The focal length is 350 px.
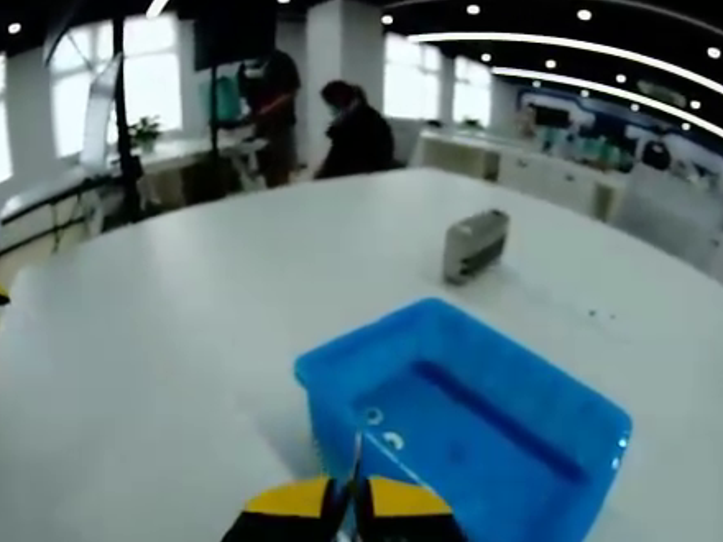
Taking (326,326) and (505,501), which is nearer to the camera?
(505,501)

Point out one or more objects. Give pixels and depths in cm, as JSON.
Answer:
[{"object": "container", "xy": [474, 421], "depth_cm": 20.9}]

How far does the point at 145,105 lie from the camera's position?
313.3 centimetres

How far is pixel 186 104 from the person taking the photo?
3.454 meters

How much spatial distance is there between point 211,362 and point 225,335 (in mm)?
35

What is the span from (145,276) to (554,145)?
5147 millimetres

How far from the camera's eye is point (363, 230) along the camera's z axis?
529 mm

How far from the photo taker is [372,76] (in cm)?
348.5

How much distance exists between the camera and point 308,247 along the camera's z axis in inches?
18.32

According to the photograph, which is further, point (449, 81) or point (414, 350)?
point (449, 81)

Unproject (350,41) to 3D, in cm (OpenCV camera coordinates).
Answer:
(-8.1, -243.7, 310.4)

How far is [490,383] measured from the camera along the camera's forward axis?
0.716ft

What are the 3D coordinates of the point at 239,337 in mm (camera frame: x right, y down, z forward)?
(-105, 56, 282)

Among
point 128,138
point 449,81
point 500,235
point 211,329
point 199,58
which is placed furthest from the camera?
point 449,81

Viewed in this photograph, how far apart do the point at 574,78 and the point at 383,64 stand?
3039mm

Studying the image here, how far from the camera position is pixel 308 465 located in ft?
0.582

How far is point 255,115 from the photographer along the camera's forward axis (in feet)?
6.849

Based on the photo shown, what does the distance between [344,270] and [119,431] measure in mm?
292
